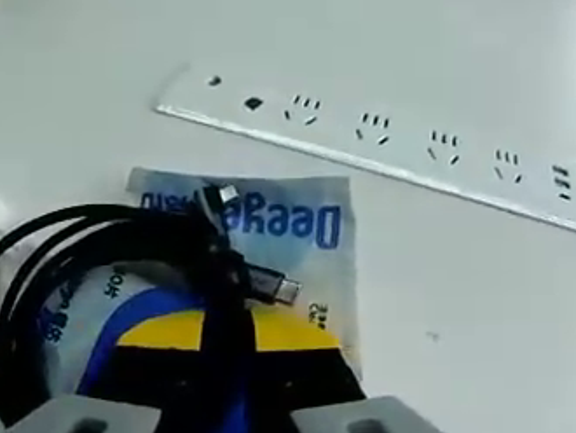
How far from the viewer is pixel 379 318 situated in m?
0.141

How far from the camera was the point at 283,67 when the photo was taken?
0.230 m

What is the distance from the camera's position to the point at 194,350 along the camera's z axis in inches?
3.31

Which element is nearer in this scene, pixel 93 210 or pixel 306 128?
pixel 93 210

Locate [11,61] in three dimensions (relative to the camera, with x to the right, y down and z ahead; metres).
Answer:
(-0.250, -0.133, 0.243)

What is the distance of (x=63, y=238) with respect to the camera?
0.444 ft

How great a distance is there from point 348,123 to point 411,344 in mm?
123

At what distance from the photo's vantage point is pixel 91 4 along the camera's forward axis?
303 mm

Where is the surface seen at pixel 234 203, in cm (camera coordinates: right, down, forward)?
(-2.0, -0.5, 13.9)

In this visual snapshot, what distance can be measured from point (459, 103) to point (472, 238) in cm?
9.9

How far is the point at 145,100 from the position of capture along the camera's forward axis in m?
0.210

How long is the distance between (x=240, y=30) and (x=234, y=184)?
0.576 feet

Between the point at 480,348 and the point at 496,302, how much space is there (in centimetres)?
2.2

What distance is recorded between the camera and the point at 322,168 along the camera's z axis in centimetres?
18.3

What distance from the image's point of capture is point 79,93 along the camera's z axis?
0.705 ft

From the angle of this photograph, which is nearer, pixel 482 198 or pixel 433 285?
pixel 433 285

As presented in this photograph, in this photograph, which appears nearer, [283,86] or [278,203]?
[278,203]
